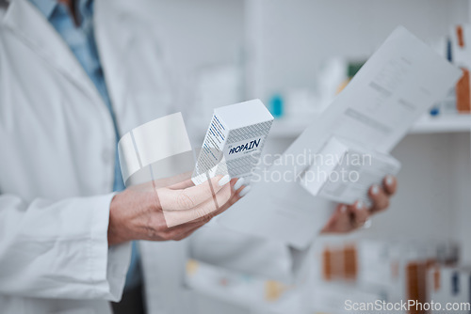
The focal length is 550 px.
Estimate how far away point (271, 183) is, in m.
0.586
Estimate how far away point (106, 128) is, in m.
0.695
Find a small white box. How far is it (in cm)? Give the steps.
Location: (347, 171)
Endpoints: (300, 177), (399, 164)
Apparent size = √((399 - 300)² + (177 - 164)²) = 100 px
Physical size ≈ 10.6 cm
Depth = focal length · physical size / apparent size = 550 · 10.6 / 100 = 58.3 cm
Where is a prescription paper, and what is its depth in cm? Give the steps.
Location: (348, 118)
Endpoints: (250, 233), (432, 51)
Apparent size = √((432 - 250)² + (233 - 51)²) = 257 px
Physical size ≈ 27.9 cm
Depth = focal length · physical size / apparent size = 550 · 27.9 / 257 = 59.7 cm
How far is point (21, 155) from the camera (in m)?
0.637
